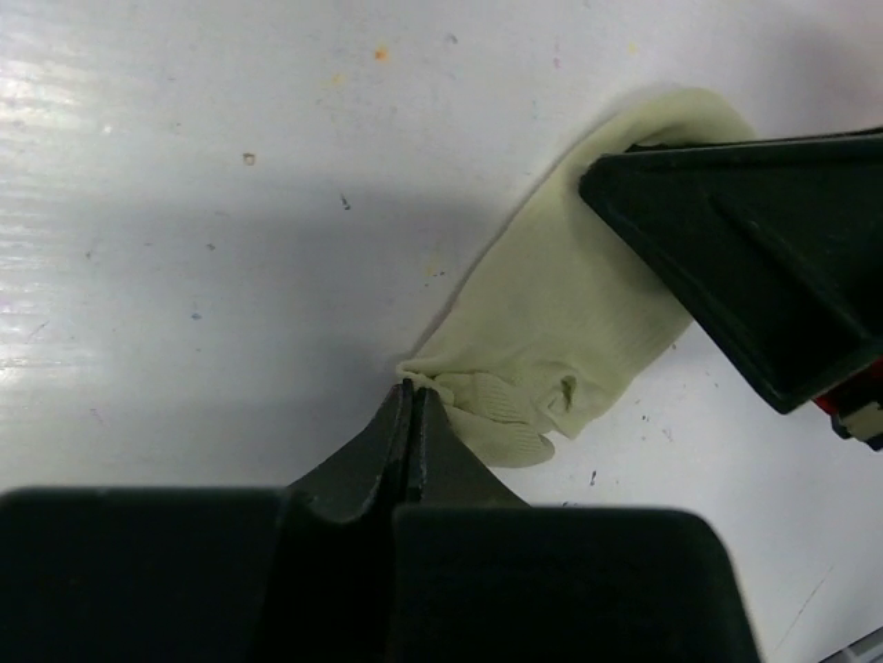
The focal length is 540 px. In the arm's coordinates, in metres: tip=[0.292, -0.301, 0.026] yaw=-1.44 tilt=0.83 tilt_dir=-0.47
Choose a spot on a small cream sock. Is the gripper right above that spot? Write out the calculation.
Small cream sock: pixel (559, 316)
Where the gripper would land: (392, 383)
Offset right in the picture ≈ 0.056 m
Offset up in the picture ≈ 0.016 m
Picture right, in the arm's axes = (cos(yaw), sin(yaw)) = (cos(-1.44), sin(-1.44)) = (0.130, -0.991)
Picture up, in the arm's axes = (-sin(yaw), cos(yaw)) = (0.991, 0.130)
Move = offset right * picture right + offset up * picture up = 0.056 * (0.130, -0.991) + 0.016 * (0.991, 0.130) = (0.023, -0.053) m
Goal = tip + move = (0.292, -0.301) + (0.023, -0.053) = (0.315, -0.354) m
Distance to move = sqrt(0.023^2 + (-0.053)^2) = 0.058 m
Lined up (within 0.02 m)? 0.058 >= 0.02, so no
